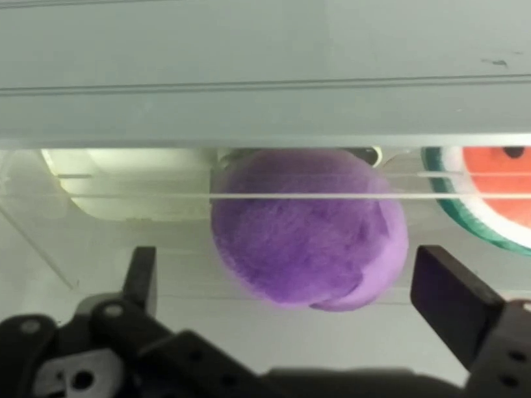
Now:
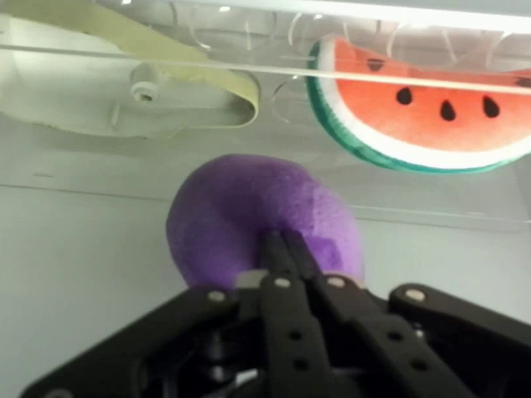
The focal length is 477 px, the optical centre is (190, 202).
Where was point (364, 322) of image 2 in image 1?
on the gripper
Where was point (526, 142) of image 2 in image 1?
out of view
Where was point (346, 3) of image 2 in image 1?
[512, 132]
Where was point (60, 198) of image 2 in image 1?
hidden
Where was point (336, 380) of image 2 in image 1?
on the gripper
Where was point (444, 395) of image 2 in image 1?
on the gripper
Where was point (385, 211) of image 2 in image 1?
[521, 288]
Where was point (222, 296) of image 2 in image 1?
on the gripper
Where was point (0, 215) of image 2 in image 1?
hidden
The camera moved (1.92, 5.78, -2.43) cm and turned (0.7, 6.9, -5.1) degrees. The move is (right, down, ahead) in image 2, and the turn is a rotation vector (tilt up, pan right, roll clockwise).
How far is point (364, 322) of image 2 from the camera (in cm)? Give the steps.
Same point in image 1: it moves with the camera, so can't triangulate
Depth by eye: about 10.3 cm
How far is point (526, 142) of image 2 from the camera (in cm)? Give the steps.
Same point in image 1: out of view, so can't triangulate
Depth by eye: about 23.5 cm
